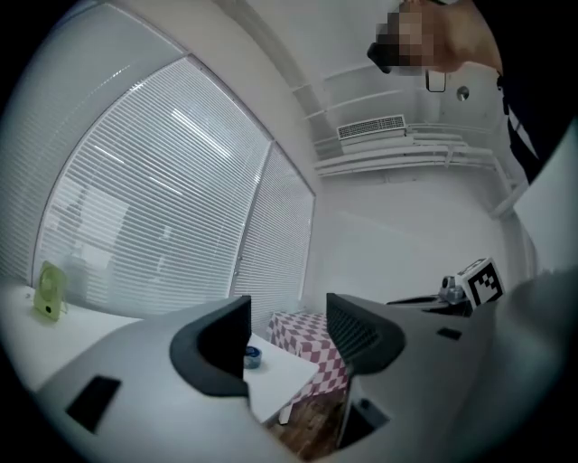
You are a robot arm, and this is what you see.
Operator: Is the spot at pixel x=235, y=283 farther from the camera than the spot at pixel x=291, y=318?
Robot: no
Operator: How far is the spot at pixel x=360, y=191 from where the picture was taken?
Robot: The depth is 71.5 inches.
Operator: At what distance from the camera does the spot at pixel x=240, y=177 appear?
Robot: 33.4 inches from the camera.
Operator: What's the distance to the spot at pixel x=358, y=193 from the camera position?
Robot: The spot at pixel x=358, y=193 sits about 71.8 inches away.
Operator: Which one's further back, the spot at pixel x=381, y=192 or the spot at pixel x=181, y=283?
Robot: It would be the spot at pixel x=381, y=192.
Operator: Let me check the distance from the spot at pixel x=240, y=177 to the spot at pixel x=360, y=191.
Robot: I'd say 66.8 inches.
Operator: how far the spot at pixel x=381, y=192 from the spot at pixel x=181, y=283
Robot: Roughly 90.3 inches.
